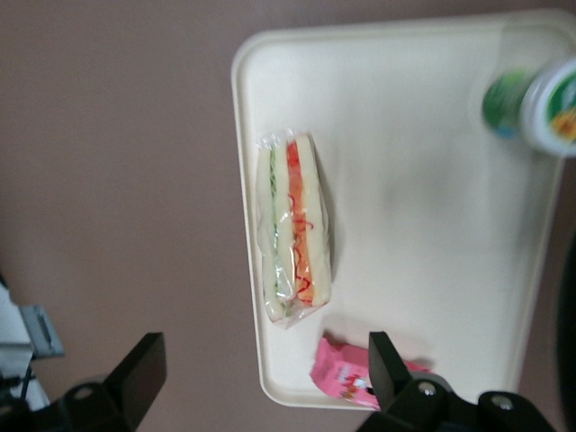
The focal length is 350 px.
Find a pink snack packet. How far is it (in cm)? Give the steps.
Position in the image: (346, 376)
Edge pixels: (342, 398), (357, 348)
Size in the image = sqrt((357 - 342)^2 + (398 - 348)^2) = 52 px
Actual size: about 5.1 cm
Depth = focal length * actual size / size in the image = 350 * 5.1 / 52 = 34.3 cm
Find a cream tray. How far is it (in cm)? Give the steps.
Position in the image: (406, 180)
Edge pixels: (401, 23), (427, 357)
Size in the image = sqrt((427 - 401)^2 + (357 - 23)^2) = 335 px
Actual size: about 31.5 cm
Depth = focal length * actual size / size in the image = 350 * 31.5 / 335 = 32.9 cm
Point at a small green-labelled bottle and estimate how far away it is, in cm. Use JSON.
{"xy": [540, 103], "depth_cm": 20.0}
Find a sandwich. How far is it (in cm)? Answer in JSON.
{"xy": [293, 229], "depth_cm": 28.5}
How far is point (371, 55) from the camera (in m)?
0.273
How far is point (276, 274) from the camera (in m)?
0.297
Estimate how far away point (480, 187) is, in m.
0.297
